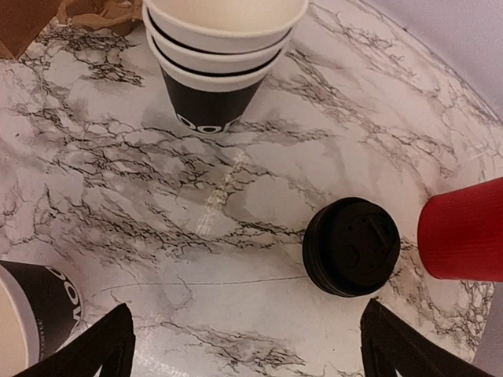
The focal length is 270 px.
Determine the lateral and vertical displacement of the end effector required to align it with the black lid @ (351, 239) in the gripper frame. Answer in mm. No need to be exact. Aligning the claw with the black lid @ (351, 239) in the gripper frame takes 87 millimetres right and 43 millimetres down.
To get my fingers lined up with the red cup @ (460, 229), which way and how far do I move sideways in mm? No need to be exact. Approximately 209 millimetres right.
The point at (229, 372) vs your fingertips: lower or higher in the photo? The point at (229, 372) is lower in the photo.
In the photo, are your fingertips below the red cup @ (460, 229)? Yes.
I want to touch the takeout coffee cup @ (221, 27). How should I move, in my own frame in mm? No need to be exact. Estimate: 11 millimetres left, 104 millimetres up and 61 millimetres forward.
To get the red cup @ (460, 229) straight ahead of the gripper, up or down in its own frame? In the gripper frame, the vertical direction toward the red cup @ (460, 229) is down.
